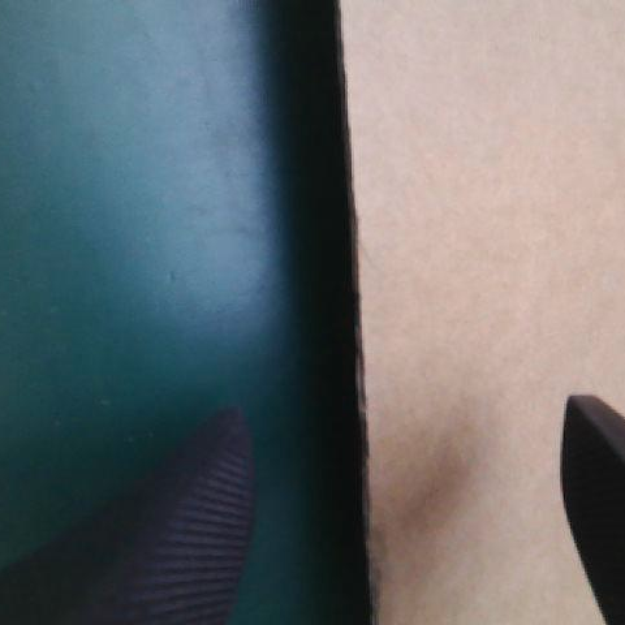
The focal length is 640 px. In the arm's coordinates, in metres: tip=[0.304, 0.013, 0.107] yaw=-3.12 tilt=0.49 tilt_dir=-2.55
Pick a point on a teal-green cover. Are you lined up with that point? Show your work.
Teal-green cover: at (146, 235)
Where the gripper would land: (375, 424)
Error right in the picture: about -0.040 m
Error up in the picture: about 0.041 m
Picture right, in the arm's axes = (cos(yaw), sin(yaw)) = (cos(-3.12), sin(-3.12)) = (-1.000, -0.022)
Picture up, in the arm's axes = (-sin(yaw), cos(yaw)) = (0.022, -1.000)
Move = error right * picture right + error up * picture up = -0.040 * (-1.000, -0.022) + 0.041 * (0.022, -1.000) = (0.041, -0.040) m
New position = tip + move = (0.304, 0.013) + (0.041, -0.040) = (0.345, -0.027) m
Length of the move = sqrt(0.041^2 + (-0.040)^2) = 0.057 m
Lined up (within 0.02 m)? 0.057 >= 0.02, so no
